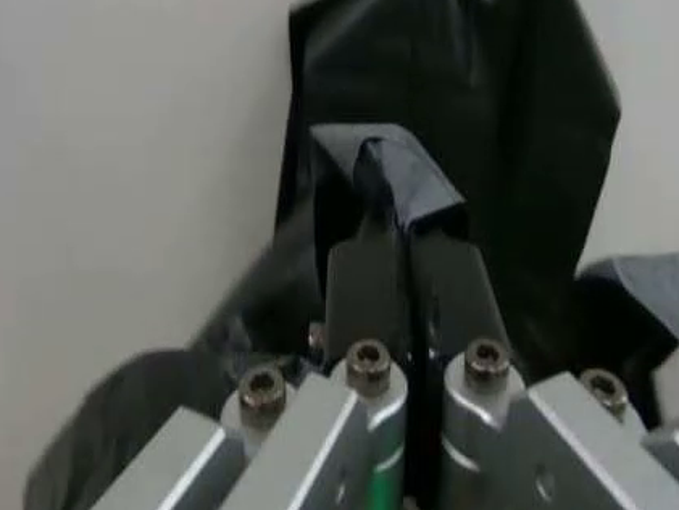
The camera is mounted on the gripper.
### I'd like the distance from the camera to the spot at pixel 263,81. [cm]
About 41.6 centimetres

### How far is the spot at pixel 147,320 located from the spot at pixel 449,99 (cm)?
About 29.1 centimetres

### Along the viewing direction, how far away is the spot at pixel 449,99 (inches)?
About 17.1 inches

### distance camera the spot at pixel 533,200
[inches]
About 19.3 inches

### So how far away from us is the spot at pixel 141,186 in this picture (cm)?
About 41.2 centimetres

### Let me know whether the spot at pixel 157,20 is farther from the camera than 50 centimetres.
No

